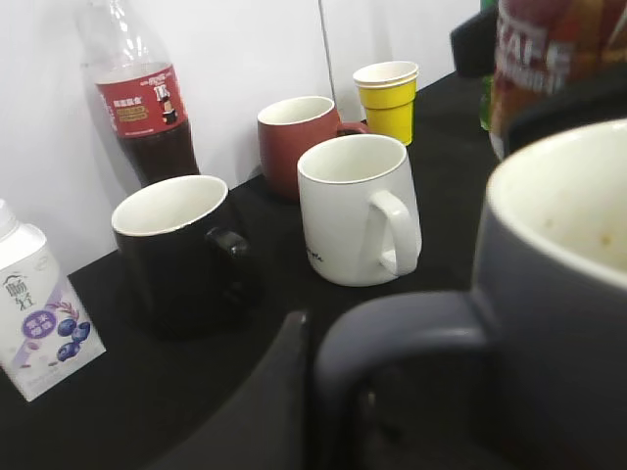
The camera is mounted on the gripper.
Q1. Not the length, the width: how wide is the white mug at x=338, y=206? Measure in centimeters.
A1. Probably around 8.3 centimeters.

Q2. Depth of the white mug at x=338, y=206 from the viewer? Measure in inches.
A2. It's 12.9 inches away.

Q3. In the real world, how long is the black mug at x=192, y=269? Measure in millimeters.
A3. 117 millimeters.

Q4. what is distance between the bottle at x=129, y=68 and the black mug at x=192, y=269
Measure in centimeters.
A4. Best guess: 17.7 centimeters.

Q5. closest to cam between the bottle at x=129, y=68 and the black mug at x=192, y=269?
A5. Pretty sure it's the black mug.

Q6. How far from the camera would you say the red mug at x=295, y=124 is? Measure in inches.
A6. The red mug at x=295, y=124 sits about 17.7 inches away.

